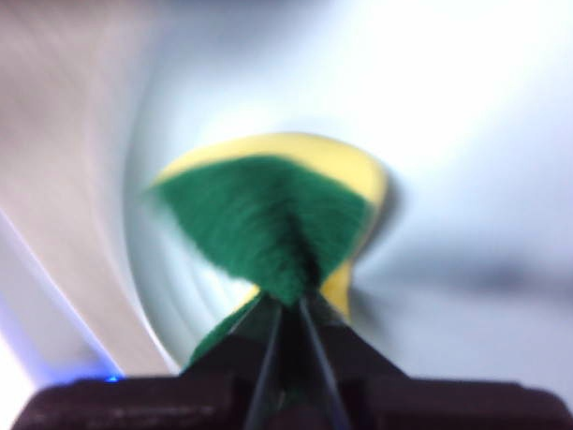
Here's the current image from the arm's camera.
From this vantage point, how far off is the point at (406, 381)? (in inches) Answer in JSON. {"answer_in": 2.3}
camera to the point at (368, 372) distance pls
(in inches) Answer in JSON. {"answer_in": 3.2}
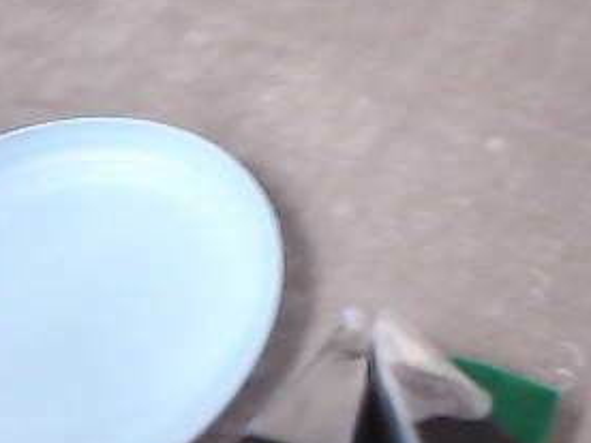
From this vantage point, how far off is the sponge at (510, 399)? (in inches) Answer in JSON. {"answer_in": 13.9}
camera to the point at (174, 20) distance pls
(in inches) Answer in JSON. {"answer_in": 22.2}
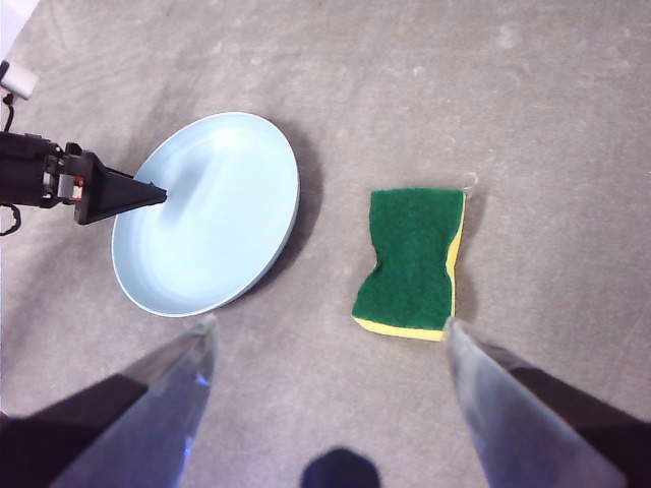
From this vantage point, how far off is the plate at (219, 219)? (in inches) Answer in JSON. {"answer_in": 16.8}
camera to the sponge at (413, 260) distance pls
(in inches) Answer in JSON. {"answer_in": 12.1}
